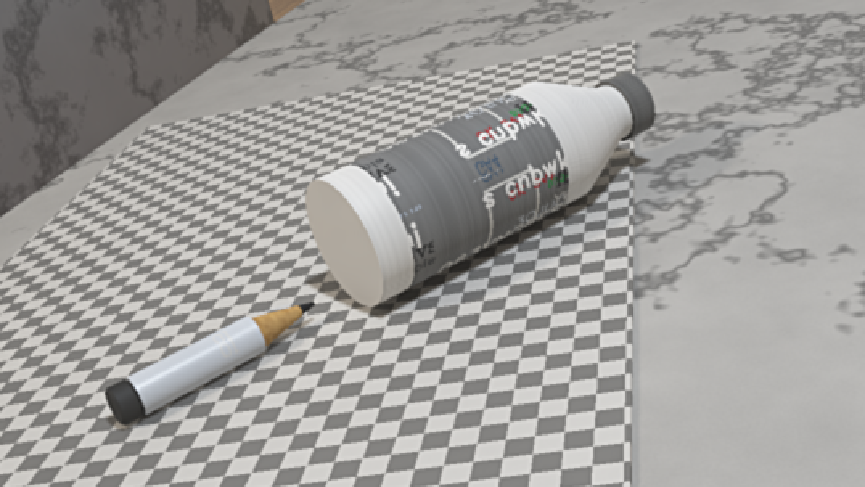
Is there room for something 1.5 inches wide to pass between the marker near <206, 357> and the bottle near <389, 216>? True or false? false
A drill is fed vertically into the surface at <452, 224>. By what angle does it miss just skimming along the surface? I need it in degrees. 2
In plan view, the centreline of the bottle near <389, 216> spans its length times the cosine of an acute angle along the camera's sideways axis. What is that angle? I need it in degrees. 34
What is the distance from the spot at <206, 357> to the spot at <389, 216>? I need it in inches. 3.4
